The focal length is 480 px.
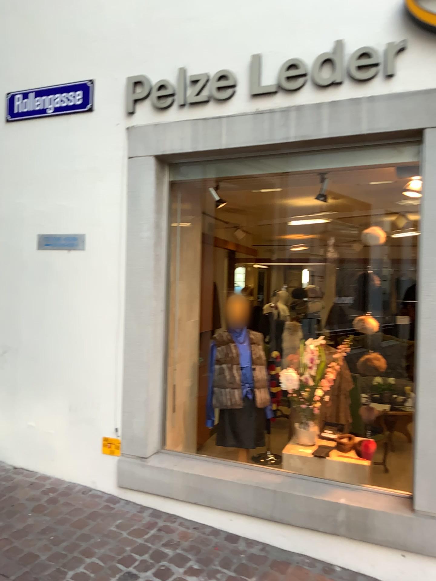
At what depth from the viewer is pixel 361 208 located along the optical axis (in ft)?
14.8

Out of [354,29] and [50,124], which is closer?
[354,29]

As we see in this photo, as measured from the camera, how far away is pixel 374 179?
350cm

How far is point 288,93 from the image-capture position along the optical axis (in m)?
2.65

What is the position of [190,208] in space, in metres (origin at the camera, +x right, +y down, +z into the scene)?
(-0.21, -0.60, 3.63)

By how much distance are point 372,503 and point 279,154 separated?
6.46 ft

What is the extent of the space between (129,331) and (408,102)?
2.04m

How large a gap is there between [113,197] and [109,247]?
1.07ft

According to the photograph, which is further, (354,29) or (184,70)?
(184,70)

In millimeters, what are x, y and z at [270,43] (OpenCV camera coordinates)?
(287, -1377, 2707)

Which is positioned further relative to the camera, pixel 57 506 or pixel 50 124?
pixel 50 124

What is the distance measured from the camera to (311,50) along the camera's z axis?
2.62 meters

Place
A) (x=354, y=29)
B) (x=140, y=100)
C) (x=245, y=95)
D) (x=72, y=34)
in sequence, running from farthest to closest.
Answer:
(x=72, y=34)
(x=140, y=100)
(x=245, y=95)
(x=354, y=29)

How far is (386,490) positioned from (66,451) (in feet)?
6.70

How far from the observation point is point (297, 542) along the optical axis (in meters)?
2.63

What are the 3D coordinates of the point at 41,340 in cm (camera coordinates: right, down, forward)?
(-123, 36, 334)

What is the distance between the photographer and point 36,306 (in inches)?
132

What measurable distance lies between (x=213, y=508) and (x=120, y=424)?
0.77m

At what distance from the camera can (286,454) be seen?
10.2 ft

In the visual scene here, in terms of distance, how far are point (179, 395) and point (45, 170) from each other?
5.96 ft

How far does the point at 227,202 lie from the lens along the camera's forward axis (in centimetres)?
453

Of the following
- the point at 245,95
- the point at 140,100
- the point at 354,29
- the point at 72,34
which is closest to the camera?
the point at 354,29

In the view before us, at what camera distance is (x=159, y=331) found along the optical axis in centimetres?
321
